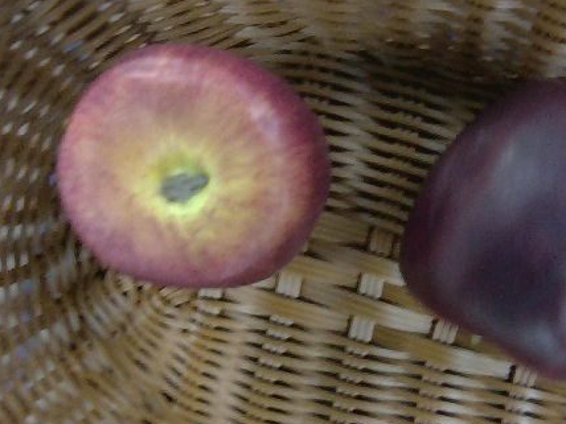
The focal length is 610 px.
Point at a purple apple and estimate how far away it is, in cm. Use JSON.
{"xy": [193, 164], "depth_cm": 15.8}
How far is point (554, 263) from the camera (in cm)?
15.9
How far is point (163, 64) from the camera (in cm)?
15.9
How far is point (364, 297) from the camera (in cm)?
22.3
